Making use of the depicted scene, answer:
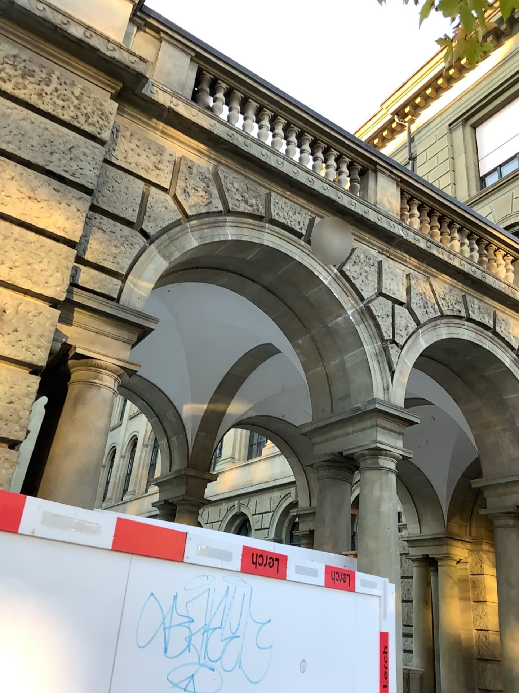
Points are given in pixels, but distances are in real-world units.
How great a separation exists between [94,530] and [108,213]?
2.86 meters

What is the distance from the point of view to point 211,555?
3.21m

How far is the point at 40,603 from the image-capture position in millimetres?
2344

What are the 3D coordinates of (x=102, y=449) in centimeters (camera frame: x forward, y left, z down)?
(419, 113, 80)

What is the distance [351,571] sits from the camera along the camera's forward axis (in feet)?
14.7

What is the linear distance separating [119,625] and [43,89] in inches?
155

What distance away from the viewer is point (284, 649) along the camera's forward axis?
3641 mm

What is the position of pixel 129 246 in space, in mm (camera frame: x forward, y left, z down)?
(4805, 1075, -776)

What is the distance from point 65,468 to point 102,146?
8.56 feet

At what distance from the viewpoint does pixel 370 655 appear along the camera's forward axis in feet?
15.1

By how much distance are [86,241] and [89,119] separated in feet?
3.59

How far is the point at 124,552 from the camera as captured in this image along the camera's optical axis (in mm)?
2736

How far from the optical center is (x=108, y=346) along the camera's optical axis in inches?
171

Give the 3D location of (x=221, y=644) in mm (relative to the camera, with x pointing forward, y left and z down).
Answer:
(3195, 204, 1691)

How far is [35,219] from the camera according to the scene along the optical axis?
413 centimetres

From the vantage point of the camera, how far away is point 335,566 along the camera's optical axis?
4.27 meters

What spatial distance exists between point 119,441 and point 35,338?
3.22 feet
